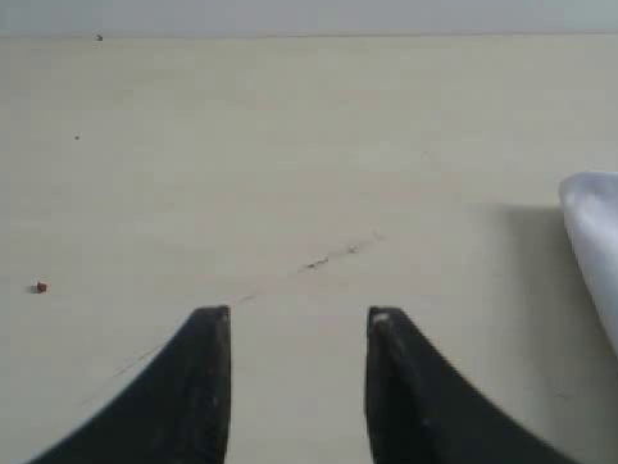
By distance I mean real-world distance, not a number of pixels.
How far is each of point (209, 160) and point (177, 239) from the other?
0.092 meters

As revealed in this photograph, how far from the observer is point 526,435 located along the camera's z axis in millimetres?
79

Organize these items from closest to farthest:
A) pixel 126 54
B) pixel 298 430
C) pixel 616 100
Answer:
pixel 298 430 < pixel 616 100 < pixel 126 54

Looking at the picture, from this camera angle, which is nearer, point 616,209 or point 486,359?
point 486,359

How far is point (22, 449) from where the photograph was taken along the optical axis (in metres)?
0.297

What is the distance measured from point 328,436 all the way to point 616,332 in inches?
5.90

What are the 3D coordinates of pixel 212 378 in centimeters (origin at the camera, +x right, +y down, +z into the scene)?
(-1.7, 2.6, 11.4)

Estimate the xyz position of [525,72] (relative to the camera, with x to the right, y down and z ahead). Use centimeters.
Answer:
(20.1, -14.9, 58.7)

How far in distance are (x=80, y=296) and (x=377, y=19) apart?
435 mm

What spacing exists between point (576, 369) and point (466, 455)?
0.921 feet

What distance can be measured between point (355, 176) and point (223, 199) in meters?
0.098

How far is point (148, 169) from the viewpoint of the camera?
47.1 centimetres

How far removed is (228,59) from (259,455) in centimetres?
43.0

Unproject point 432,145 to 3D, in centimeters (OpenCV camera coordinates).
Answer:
(9.6, -6.8, 49.1)

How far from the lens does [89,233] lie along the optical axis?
0.415m

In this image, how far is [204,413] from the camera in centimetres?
10.8

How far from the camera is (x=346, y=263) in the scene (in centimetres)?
38.5

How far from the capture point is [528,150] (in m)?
0.484

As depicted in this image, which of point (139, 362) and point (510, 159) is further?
point (510, 159)

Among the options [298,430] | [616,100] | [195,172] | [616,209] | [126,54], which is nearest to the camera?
[298,430]

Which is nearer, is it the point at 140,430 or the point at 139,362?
the point at 140,430

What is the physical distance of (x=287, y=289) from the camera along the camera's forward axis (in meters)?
0.372

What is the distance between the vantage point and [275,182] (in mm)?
455
